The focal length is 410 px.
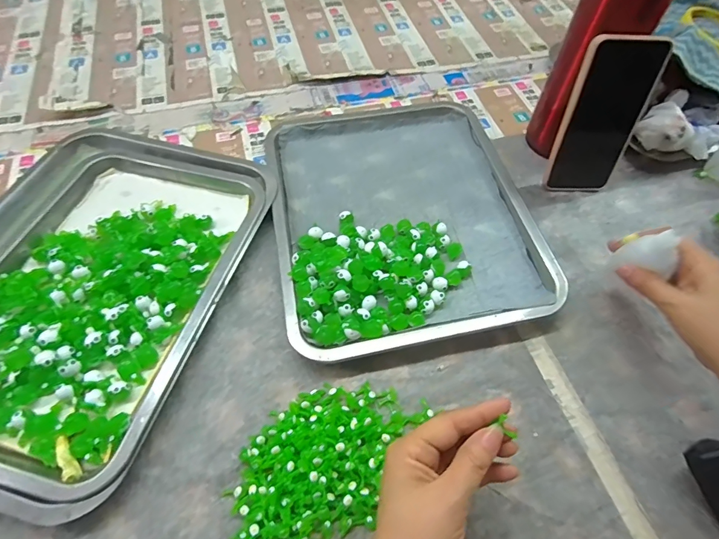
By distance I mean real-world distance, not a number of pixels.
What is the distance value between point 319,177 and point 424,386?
0.27 m

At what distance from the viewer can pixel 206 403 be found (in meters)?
0.34

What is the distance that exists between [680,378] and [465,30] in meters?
0.58

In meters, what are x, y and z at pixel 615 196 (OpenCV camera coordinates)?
(0.301, -0.086, 0.462)

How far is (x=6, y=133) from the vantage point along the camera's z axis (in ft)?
1.68

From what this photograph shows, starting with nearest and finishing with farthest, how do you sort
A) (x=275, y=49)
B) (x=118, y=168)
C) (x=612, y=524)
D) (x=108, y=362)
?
(x=612, y=524)
(x=108, y=362)
(x=118, y=168)
(x=275, y=49)

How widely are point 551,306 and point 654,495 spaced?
0.16 metres

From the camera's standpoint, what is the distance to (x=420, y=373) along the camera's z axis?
355 millimetres

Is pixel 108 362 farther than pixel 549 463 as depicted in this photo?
Yes

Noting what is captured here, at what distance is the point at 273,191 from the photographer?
1.451 ft

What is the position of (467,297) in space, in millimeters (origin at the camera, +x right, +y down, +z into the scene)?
(107, 27, 394)

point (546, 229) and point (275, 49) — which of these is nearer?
point (546, 229)

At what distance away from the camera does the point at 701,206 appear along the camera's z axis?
445 mm

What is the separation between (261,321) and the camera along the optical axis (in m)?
0.39

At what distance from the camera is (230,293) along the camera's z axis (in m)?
0.40

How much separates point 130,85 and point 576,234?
0.59 meters

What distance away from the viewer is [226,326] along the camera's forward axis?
1.249ft

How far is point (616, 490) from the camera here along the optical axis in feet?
1.00

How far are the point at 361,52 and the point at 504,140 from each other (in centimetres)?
26.1

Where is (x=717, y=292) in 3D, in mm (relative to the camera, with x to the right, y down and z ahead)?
(265, 17, 289)

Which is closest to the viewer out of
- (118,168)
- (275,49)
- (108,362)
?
(108,362)

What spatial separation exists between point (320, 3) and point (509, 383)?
0.66 m

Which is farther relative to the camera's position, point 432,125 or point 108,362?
point 432,125
